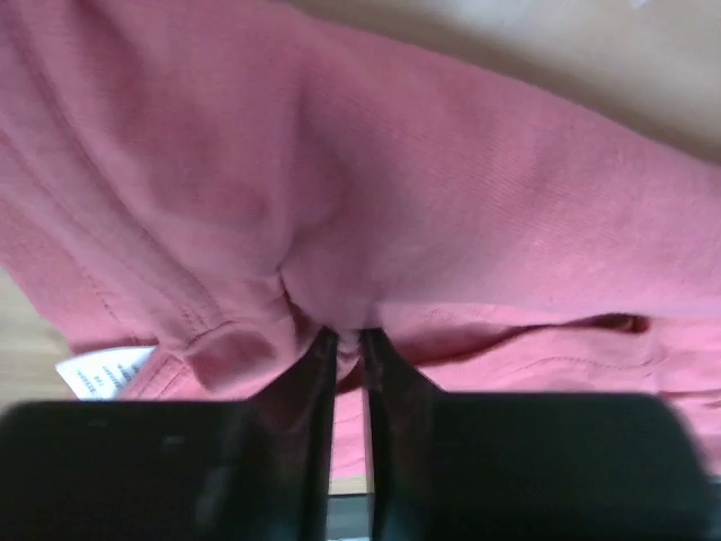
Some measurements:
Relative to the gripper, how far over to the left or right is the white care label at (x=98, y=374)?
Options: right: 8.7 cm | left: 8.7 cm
left: 8.7 cm

